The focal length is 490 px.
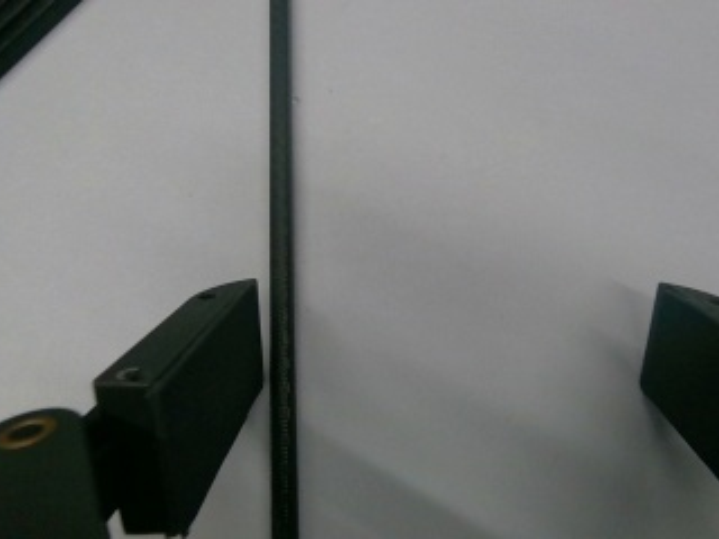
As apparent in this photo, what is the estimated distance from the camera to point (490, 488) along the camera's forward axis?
0.10 meters

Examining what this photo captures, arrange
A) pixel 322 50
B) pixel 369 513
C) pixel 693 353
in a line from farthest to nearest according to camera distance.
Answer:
pixel 322 50 > pixel 369 513 > pixel 693 353

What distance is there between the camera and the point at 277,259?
4.64 inches

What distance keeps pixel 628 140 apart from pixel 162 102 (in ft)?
0.41

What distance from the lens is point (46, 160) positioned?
133 millimetres

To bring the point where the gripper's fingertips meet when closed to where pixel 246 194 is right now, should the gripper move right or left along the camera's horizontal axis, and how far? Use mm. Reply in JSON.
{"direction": "left", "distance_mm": 47}

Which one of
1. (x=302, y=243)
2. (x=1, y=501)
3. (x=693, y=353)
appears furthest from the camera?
(x=302, y=243)

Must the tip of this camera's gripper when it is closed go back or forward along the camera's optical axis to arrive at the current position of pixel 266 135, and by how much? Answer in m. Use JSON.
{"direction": "forward", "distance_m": 0.020}

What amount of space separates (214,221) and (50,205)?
0.136 feet

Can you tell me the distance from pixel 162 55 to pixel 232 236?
0.06m

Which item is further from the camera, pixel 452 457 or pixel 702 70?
pixel 702 70

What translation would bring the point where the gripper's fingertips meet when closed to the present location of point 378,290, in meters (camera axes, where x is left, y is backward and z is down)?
(0.014, -0.003, -0.002)

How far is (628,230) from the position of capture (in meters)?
0.12

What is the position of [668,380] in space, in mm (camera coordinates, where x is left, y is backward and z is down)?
(-53, -79, 19)

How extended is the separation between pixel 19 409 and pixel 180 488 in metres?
0.07

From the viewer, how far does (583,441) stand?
0.10 m

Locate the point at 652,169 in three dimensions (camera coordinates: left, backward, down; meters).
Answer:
(-0.077, -0.121, -0.026)

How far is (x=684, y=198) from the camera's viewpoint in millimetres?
117

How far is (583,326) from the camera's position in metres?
0.11

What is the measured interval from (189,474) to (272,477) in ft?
0.12

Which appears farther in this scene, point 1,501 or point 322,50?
point 322,50

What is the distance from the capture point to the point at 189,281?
0.12 m

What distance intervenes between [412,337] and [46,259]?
89 millimetres

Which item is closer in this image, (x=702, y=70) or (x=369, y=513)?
(x=369, y=513)

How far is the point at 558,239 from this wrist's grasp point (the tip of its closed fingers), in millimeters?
33

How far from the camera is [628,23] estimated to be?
0.14m

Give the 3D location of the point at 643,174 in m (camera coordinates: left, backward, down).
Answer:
(-0.074, -0.121, -0.025)
